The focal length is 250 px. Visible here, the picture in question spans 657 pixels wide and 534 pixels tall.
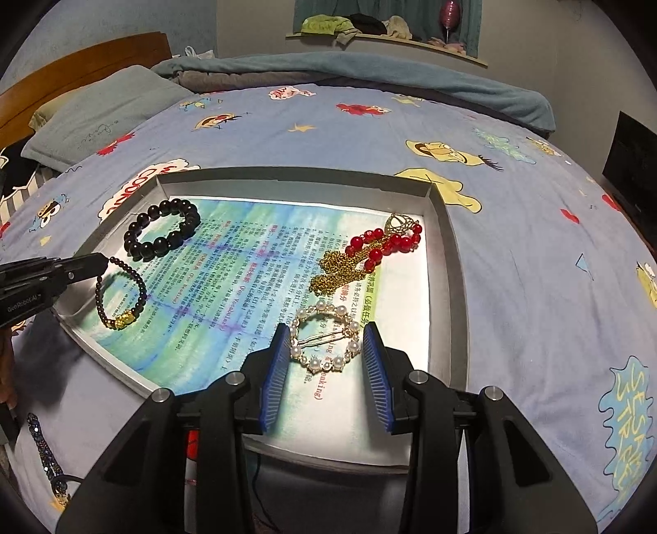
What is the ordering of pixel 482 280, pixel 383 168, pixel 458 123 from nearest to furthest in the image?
1. pixel 482 280
2. pixel 383 168
3. pixel 458 123

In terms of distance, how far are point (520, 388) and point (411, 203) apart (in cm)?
16.1

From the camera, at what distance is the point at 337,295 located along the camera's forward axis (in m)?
0.155

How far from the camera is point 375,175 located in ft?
0.628

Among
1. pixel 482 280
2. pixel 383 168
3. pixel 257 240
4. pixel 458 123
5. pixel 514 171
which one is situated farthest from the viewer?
pixel 458 123

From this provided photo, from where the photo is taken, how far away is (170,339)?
0.439ft

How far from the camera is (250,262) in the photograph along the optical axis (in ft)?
0.578

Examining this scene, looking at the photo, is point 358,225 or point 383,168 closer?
point 358,225

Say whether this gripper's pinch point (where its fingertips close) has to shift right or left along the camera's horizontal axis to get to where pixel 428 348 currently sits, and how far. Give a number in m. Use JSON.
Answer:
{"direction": "right", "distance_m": 0.055}

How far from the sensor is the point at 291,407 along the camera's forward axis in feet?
0.358

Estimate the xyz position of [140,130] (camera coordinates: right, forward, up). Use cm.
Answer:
(-52.2, 48.6, 39.2)

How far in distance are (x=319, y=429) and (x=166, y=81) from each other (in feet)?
4.295

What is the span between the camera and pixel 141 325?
13.9 centimetres

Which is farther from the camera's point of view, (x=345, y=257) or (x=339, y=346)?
(x=345, y=257)

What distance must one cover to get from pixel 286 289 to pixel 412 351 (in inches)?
3.36

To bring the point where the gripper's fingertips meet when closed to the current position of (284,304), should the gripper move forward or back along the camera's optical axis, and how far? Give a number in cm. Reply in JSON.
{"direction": "forward", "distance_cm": 2.2}

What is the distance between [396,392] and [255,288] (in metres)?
0.115

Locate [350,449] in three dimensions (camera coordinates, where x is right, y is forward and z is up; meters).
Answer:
(0.011, 0.092, -0.081)

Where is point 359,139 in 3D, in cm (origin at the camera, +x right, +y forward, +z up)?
(5.2, 35.1, 19.9)

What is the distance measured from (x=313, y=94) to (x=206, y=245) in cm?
69.0

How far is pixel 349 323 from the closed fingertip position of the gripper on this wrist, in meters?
0.017

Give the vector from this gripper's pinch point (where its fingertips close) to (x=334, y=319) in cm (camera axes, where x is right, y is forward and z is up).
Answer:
(0.4, 1.2, 0.8)

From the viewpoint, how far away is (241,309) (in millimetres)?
150

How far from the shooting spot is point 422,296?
0.488 feet

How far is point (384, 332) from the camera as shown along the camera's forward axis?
135 millimetres

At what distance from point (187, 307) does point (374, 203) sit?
0.165 meters

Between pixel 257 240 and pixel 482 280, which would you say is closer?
pixel 482 280
